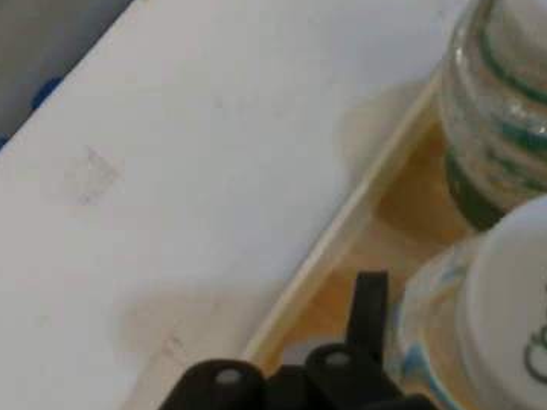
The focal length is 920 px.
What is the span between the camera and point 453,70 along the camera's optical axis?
21.5 centimetres

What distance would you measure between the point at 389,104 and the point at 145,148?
3.92 inches

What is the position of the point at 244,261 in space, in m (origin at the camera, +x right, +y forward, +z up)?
(-0.011, 0.357, -0.022)

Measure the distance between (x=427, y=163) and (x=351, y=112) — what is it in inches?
1.47

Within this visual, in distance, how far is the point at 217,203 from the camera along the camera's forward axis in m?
0.364

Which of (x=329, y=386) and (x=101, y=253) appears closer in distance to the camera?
(x=329, y=386)

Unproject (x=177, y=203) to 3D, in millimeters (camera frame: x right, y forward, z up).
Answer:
(-38, 367, 1)

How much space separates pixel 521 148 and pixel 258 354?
0.537 ft

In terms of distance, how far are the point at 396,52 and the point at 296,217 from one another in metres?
0.077

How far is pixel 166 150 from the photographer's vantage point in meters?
0.373

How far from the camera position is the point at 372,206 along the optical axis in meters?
0.347

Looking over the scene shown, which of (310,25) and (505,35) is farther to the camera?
(310,25)

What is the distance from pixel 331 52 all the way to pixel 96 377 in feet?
0.509

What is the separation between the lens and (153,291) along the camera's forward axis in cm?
36.2

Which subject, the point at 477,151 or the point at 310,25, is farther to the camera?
the point at 310,25

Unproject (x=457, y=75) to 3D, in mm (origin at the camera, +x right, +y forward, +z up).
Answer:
(43, 211, 30)

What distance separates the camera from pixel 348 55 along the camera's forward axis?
365 mm

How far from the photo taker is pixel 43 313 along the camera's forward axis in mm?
369

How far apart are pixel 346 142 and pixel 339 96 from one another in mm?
19

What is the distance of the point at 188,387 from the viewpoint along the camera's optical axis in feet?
0.438

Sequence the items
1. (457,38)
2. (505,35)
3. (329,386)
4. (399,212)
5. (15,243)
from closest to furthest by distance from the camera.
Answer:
(329,386) < (505,35) < (457,38) < (399,212) < (15,243)

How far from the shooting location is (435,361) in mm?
149

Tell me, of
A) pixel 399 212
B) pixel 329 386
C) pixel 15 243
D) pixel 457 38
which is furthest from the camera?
pixel 15 243
